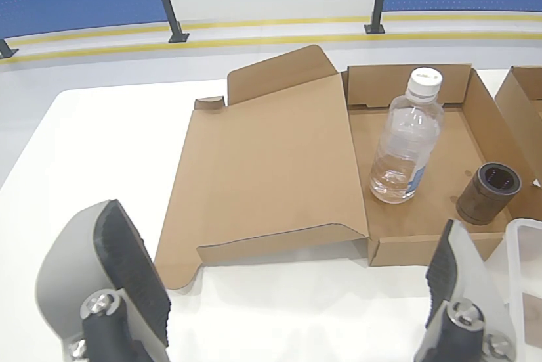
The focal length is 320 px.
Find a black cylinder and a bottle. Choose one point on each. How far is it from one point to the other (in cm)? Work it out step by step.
Black cylinder: at (495, 182), depth ≈ 38.6 cm
Bottle: at (413, 125), depth ≈ 32.5 cm
Difference across the image ≈ 14.0 cm
Depth difference = 38.6 - 32.5 = 6.1 cm
Straight-line distance = √(difference across the image² + depth difference²) = √(14.0² + 6.1²) = 15.3 cm
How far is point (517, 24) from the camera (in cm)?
220.6
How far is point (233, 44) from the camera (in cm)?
221.2
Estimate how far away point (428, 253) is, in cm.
36.0
